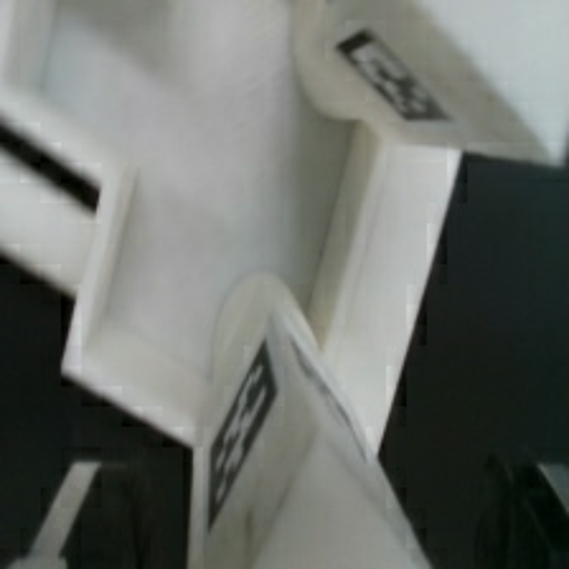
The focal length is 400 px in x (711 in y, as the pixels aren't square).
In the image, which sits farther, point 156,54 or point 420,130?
point 156,54

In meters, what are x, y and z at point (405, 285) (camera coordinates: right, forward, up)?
(0.036, 0.125, -0.001)

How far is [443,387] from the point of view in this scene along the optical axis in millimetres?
162

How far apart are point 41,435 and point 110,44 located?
7.7cm

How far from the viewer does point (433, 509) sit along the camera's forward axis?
16.7 centimetres

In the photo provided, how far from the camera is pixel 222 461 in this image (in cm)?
8.7

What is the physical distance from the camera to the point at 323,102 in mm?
132

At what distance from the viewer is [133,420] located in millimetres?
141

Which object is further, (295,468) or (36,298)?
(36,298)

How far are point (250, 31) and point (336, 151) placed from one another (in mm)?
37

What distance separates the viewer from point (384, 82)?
0.09m

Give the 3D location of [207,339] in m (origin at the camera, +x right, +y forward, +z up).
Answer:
(-0.029, 0.142, -0.012)

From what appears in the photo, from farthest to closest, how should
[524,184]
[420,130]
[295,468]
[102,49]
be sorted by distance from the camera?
[524,184] → [102,49] → [420,130] → [295,468]

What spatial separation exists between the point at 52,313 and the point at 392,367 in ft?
0.36

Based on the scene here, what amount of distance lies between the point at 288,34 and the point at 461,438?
0.11 meters

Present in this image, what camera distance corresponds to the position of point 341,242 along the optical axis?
0.13 metres

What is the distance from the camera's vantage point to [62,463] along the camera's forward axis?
138mm

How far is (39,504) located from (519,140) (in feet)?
0.51

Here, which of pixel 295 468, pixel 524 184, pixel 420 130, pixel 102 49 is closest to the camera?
pixel 295 468

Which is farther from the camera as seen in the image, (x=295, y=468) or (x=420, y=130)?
(x=420, y=130)

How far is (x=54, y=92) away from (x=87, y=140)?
0.092 ft

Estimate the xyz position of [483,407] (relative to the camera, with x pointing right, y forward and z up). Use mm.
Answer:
(81, 166, -30)

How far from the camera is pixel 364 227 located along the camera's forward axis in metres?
0.12
